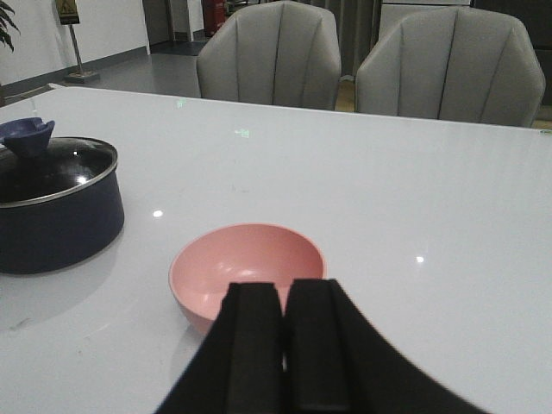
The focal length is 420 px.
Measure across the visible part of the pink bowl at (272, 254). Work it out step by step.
True size: about 13.2 cm
Edge pixels: (173, 293), (315, 248)
Size in pixels = sqrt((315 - 173)^2 + (293 - 248)^2) = 149 px
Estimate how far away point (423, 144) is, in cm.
75.1
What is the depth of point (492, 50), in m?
1.155
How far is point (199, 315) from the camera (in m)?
0.320
